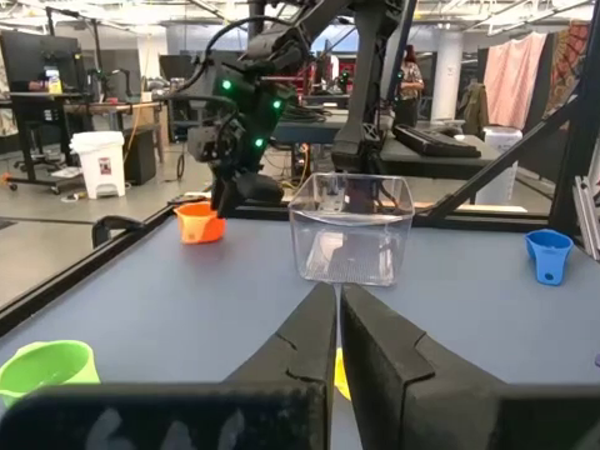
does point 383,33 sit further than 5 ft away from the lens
no

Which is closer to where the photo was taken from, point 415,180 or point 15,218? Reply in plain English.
point 415,180

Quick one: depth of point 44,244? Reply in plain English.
I'd estimate 8.9 ft.

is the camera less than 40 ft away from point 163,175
yes

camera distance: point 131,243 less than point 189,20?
yes

